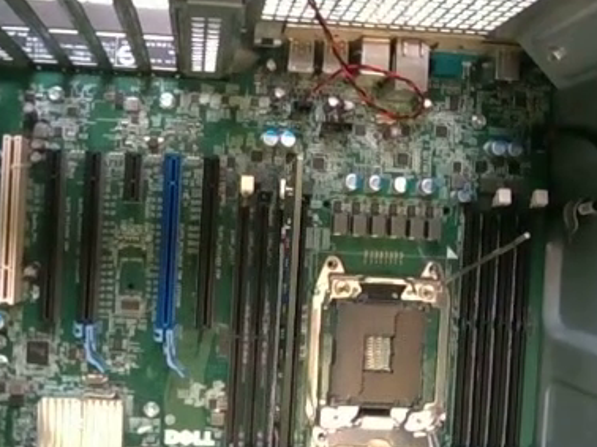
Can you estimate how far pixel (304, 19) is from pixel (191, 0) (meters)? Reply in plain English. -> distance from pixel (191, 0) to pixel (304, 19) is roughly 0.088 m
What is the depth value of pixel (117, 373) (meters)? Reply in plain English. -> Along the camera's viewing axis, pixel (117, 373) is 0.323 m out.
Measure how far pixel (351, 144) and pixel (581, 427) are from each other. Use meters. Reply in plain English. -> The real-world distance between pixel (351, 144) and pixel (581, 427) is approximately 0.184 m.
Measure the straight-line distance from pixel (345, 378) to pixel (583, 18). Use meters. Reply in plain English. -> Pixel (345, 378) and pixel (583, 18) are 0.204 m apart.
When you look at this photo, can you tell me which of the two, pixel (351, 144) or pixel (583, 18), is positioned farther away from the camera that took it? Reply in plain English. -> Comparing pixel (583, 18) and pixel (351, 144), the more distant object is pixel (351, 144).
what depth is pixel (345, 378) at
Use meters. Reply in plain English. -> Pixel (345, 378) appears at a camera distance of 0.342 m.
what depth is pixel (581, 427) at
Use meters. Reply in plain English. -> The z-distance from the camera to pixel (581, 427) is 0.323 m.
